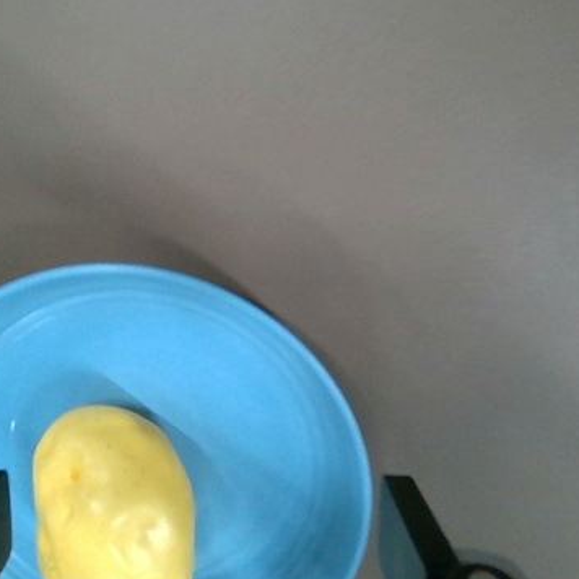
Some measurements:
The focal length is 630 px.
Question: How much do the fingers need to go left or right to get in line with the potato?
Answer: left by 3 centimeters

Question: Would a 2 centimeters advance of the TCP along its approach vector fall short of the potato?
Answer: yes

Question: wrist cam: the potato above or below the jaws' center line, how far
Answer: down by 4 centimeters

